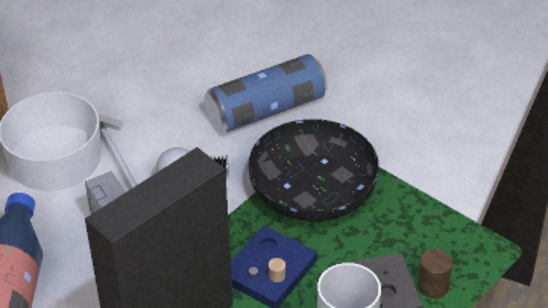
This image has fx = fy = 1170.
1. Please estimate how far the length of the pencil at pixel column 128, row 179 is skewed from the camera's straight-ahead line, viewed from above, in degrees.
25
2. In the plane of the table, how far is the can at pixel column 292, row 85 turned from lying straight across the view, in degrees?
28
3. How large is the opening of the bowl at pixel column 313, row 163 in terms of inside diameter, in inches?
5.3
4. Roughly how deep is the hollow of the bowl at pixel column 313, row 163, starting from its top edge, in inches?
1.3
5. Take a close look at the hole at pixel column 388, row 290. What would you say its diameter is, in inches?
0.6
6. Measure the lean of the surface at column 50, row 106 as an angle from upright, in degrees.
4
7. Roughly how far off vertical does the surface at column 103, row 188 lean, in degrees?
90
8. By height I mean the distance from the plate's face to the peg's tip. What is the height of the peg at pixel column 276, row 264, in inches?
0.6
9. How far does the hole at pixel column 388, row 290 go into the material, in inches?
0.3
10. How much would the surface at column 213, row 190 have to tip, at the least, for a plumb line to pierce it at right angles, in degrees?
90
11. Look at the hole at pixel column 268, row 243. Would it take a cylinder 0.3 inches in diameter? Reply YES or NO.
YES
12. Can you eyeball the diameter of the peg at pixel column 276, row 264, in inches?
0.7
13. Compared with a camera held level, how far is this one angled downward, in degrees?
45
